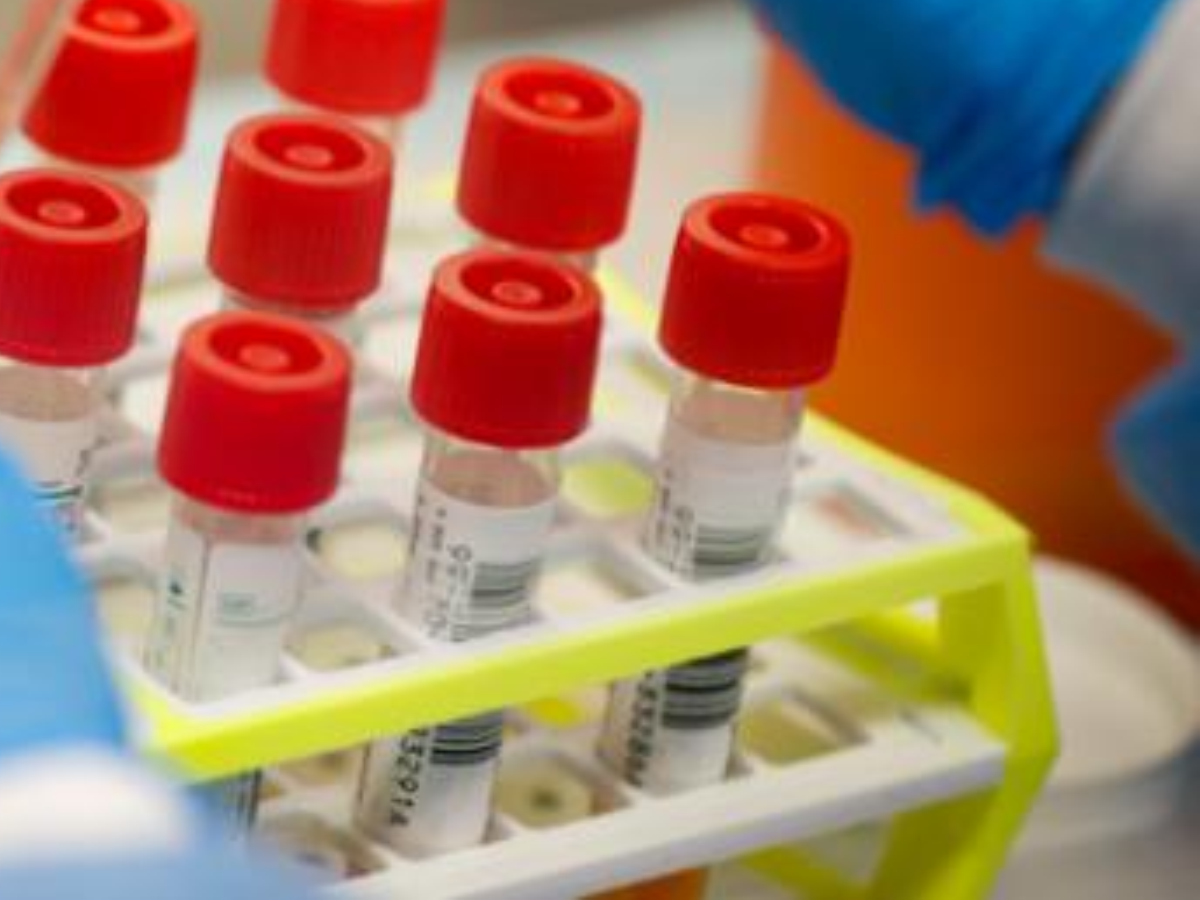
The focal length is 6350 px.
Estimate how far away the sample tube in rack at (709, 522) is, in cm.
70.2
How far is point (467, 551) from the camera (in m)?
0.684
